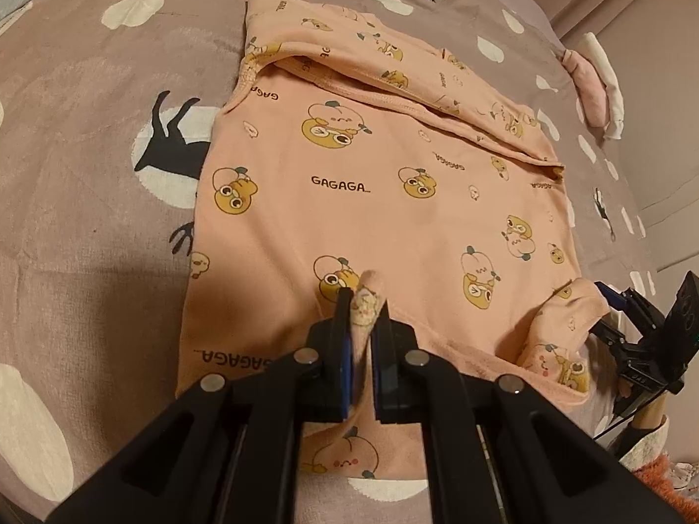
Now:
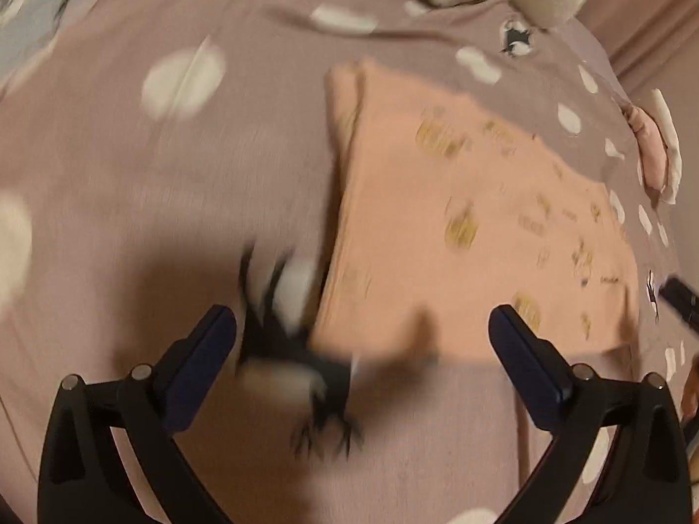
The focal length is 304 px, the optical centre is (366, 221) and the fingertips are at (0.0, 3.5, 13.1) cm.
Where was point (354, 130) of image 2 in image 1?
[257, 22]
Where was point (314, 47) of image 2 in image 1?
out of view
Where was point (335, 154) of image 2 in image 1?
[244, 40]
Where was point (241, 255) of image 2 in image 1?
[158, 95]
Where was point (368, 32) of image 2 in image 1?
out of view
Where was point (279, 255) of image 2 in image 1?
[188, 99]
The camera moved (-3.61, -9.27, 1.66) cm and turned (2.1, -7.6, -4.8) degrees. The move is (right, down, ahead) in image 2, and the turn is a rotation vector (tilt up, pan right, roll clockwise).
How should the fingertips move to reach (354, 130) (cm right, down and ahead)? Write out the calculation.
Match in image 1: (257, 22)
Lens distortion: too large to triangulate
Depth ≈ 18.8 cm
Right of the camera ≈ -0.8 cm
Down from the camera ≈ -5.9 cm
From the fingertips = (right, down, depth) − fingertips = (-0.8, -5.9, 18.8) − (0.0, 3.5, 13.1) = (-0.8, -9.4, 5.7) cm
Between the fingers? no
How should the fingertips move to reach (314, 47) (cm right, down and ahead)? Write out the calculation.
Match in image 1: out of view, so can't triangulate
Depth ≈ 22.5 cm
Right of the camera ≈ -4.4 cm
Down from the camera ≈ -14.9 cm
From the fingertips = (right, down, depth) − fingertips = (-4.4, -14.9, 22.5) − (0.0, 3.5, 13.1) = (-4.4, -18.4, 9.4) cm
Between the fingers? no
